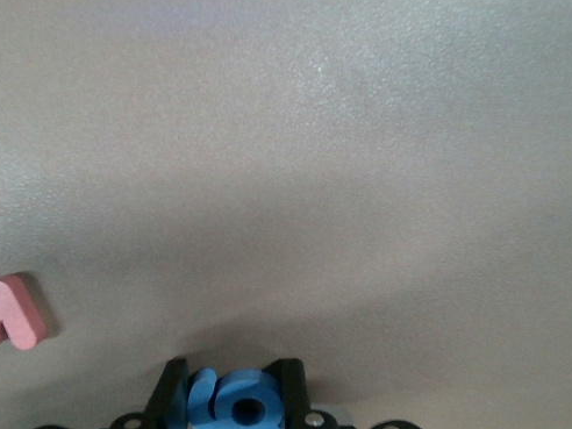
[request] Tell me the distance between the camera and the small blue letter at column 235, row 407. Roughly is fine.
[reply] Around 147 millimetres.
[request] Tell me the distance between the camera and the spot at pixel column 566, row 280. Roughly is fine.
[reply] Around 156 millimetres.
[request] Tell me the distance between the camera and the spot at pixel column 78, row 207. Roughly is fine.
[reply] Around 145 millimetres.
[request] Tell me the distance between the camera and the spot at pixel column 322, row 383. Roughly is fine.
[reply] Around 157 millimetres.
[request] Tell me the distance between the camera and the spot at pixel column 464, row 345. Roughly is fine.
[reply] Around 158 millimetres.
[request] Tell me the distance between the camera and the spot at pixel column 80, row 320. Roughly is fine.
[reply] Around 151 millimetres.
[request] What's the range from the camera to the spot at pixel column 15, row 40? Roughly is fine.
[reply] Around 137 millimetres.
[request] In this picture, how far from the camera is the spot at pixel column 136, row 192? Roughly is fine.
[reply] Around 145 millimetres.
